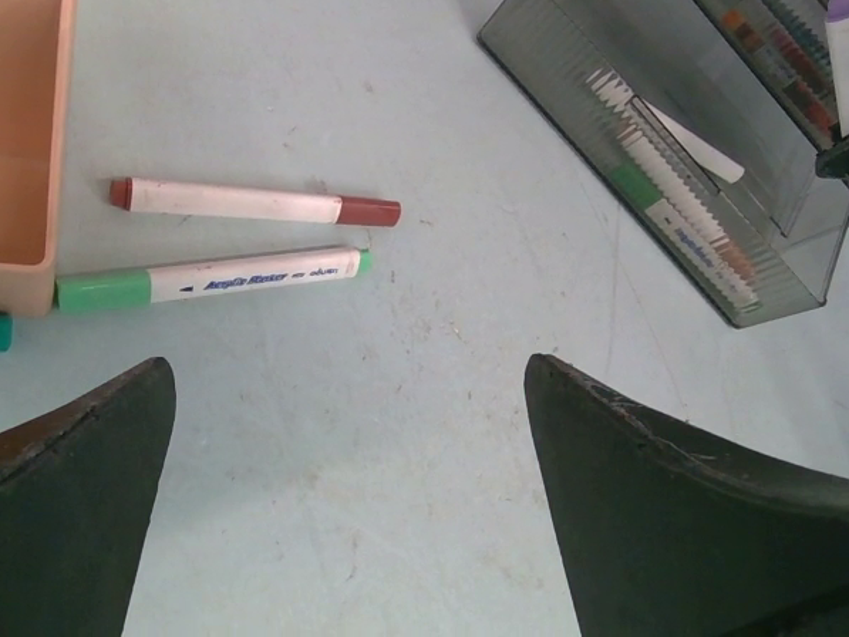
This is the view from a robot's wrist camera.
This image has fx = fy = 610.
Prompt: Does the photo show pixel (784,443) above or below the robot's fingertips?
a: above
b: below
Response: b: below

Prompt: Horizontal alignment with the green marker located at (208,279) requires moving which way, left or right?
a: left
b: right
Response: a: left

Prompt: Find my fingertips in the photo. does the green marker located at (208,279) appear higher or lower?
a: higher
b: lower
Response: a: higher

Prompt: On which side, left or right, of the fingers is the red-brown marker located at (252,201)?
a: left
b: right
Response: a: left

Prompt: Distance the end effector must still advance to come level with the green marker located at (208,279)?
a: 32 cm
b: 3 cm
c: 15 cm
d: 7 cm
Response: d: 7 cm

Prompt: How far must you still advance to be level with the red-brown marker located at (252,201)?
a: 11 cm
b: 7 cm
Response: a: 11 cm

